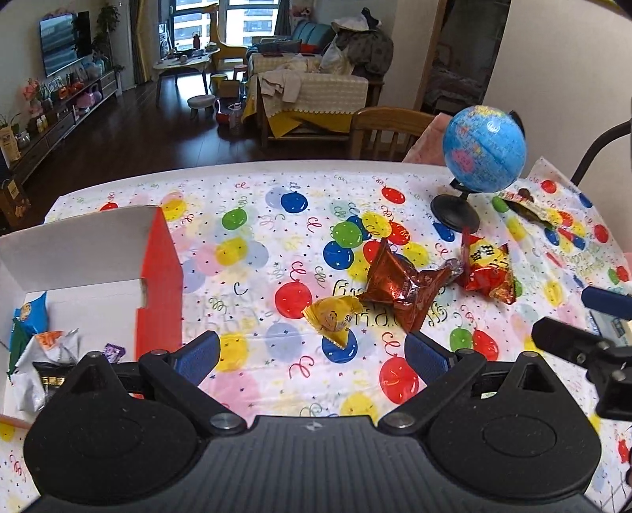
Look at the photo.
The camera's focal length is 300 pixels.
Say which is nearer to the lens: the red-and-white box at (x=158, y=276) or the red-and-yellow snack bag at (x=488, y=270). The red-and-white box.
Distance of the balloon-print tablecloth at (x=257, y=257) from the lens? 37.1 cm.
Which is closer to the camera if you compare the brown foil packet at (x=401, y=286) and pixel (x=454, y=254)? The brown foil packet at (x=401, y=286).
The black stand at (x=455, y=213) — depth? 46.1 cm.
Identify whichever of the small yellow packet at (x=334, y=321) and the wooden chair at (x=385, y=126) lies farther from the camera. The wooden chair.
